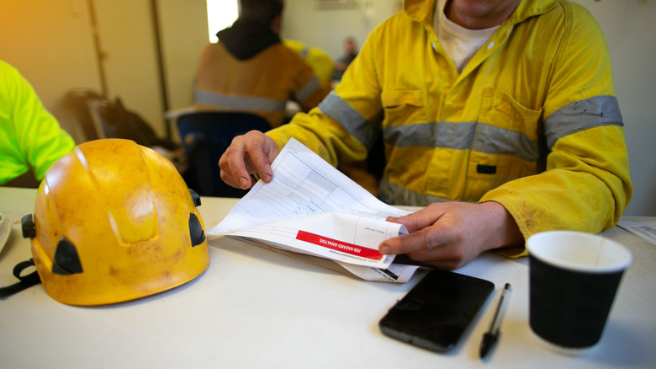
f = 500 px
Judging by the image, how wide do you think the black paper cup near [573, 287] is?

~7.4 cm

Could you estimate how far the smartphone near [436, 310] is from the camera?

~48.6 cm

Tell me which of the printed form near [319, 216] and the ballpoint pen near [493, 326] is more distant from the lens.

The printed form

Tell me how wide the ballpoint pen near [493, 326] is.

~0.8 cm

